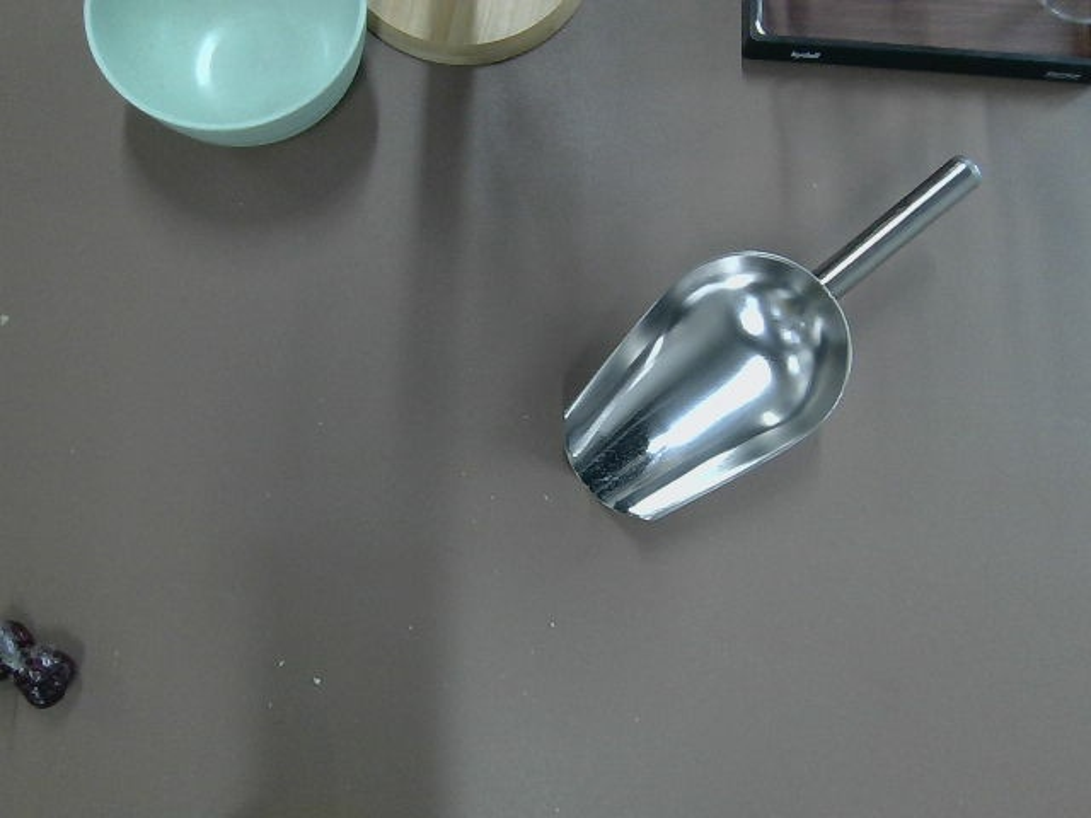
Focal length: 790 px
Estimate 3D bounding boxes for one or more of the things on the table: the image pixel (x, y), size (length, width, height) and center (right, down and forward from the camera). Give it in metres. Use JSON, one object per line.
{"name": "metal scoop", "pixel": [749, 353], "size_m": [0.229, 0.093, 0.057], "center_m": [0.112, -0.036, 0.390]}

